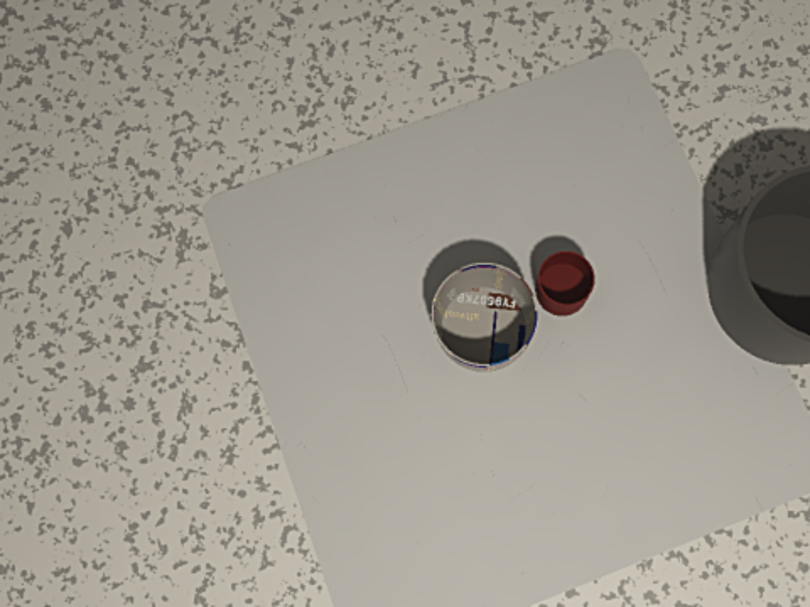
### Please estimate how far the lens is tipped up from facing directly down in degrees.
14

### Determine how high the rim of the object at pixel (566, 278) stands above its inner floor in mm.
25

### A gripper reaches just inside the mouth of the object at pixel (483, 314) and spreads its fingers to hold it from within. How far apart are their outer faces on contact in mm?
64

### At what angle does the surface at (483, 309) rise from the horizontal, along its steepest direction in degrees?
0

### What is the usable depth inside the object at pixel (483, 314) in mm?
44

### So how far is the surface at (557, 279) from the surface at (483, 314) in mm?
55

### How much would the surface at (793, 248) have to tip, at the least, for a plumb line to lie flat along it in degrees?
90

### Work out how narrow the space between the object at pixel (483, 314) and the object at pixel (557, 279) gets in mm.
8

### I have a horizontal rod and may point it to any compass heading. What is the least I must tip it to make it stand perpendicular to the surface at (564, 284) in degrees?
90

